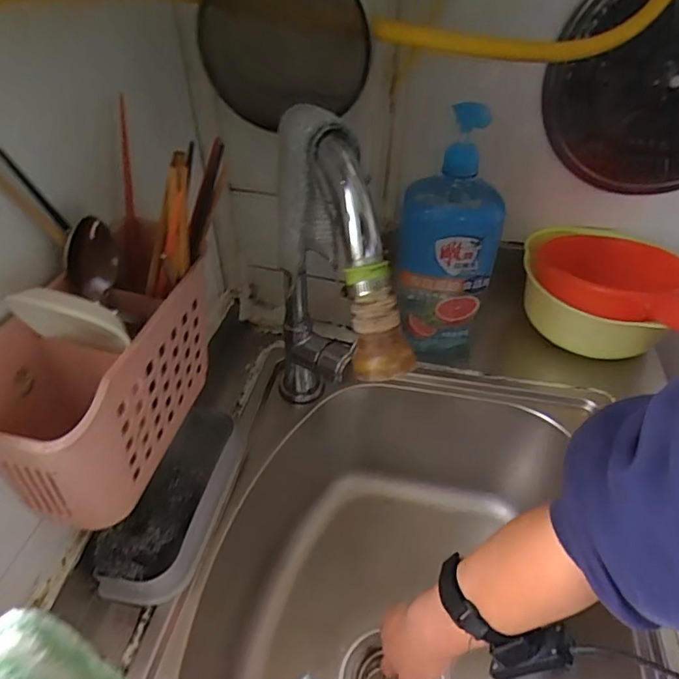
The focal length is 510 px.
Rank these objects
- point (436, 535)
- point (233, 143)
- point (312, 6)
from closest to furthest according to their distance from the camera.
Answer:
point (312, 6), point (233, 143), point (436, 535)

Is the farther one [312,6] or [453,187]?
[453,187]

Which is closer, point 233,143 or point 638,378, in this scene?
point 233,143

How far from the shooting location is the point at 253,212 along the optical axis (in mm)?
579

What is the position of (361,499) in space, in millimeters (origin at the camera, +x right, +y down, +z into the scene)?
(30, 217, 691)

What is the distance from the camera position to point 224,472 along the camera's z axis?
0.503m

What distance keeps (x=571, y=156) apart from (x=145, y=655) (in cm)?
68.9

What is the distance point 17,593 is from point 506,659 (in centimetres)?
37.0

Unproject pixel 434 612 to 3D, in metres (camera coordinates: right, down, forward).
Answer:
(0.083, 0.238, 0.445)

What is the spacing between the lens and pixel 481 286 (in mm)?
574

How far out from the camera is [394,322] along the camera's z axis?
318mm

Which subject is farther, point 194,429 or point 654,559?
point 194,429

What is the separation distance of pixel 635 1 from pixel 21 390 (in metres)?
0.690

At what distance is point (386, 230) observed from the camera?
76.9 centimetres

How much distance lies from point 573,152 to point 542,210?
0.300 ft

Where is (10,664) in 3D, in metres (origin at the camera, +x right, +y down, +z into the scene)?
(-0.074, 0.073, 0.115)

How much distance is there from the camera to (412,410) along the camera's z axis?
0.694 metres

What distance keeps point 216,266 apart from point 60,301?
1.166 feet

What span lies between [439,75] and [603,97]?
21.7cm

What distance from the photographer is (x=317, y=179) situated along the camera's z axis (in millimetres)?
331

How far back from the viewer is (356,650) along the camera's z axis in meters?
0.571

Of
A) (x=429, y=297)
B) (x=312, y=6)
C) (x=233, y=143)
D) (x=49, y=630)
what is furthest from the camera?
(x=429, y=297)

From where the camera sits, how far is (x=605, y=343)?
0.611m
